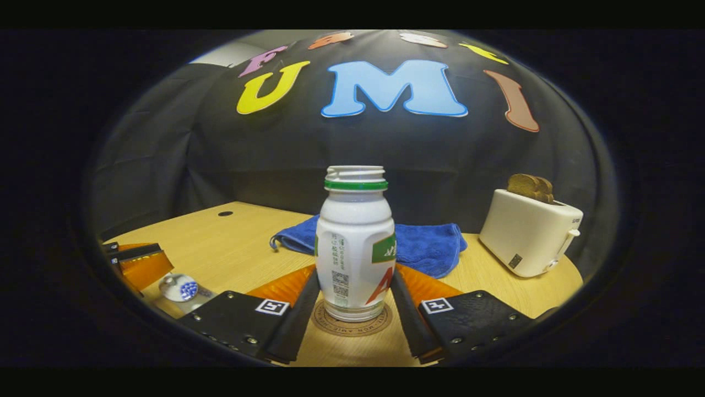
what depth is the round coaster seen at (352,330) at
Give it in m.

0.132 m

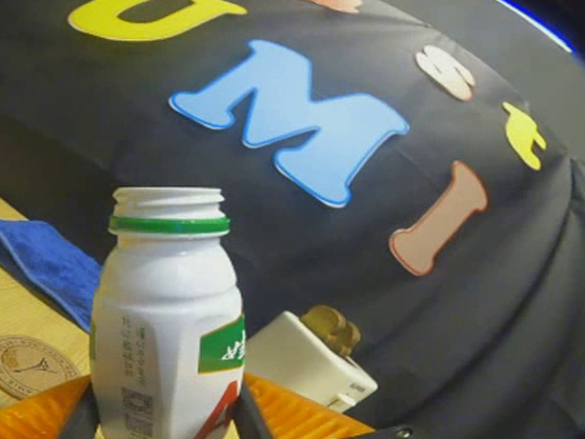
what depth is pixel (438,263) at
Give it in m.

0.626 m

